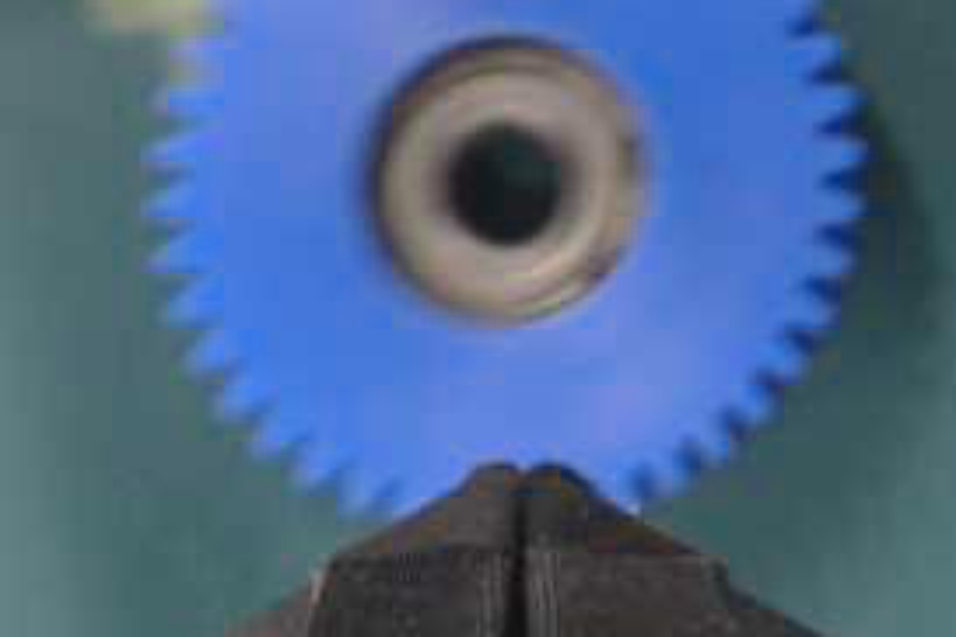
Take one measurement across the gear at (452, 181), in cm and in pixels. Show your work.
Actual size ≈ 8.6 cm
Endpoints: (160, 223), (861, 124)
Apparent size = √((861 - 160)² + (223 - 124)²) = 708 px
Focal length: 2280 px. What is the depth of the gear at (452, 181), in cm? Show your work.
Distance from the camera = focal length · actual size / apparent size = 2280 · 8.6 / 708 = 27.7 cm
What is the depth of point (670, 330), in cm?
26.2
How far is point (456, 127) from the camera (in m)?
0.271
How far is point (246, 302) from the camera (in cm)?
26.7
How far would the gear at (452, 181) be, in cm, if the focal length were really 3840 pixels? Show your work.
Distance from the camera = focal length · actual size / apparent size = 3840 · 8.6 / 708 = 46.6 cm
